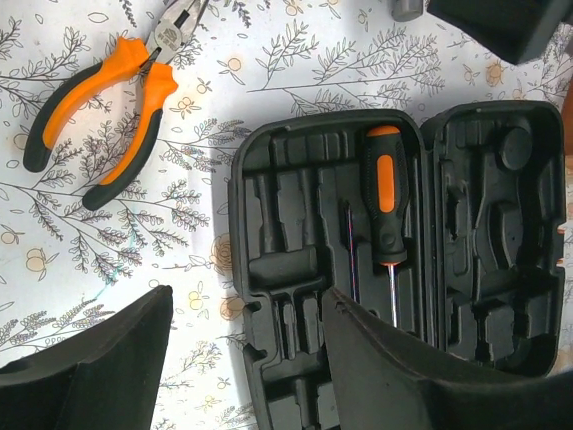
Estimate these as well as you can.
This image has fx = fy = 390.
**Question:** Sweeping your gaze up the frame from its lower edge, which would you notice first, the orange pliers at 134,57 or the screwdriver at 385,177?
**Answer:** the screwdriver

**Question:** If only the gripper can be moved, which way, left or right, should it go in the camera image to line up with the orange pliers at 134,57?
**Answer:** left

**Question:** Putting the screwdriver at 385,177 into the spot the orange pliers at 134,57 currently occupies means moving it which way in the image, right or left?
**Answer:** left

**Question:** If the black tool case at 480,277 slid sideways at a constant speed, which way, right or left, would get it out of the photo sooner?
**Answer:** right

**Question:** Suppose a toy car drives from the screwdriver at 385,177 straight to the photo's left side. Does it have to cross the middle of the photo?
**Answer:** yes

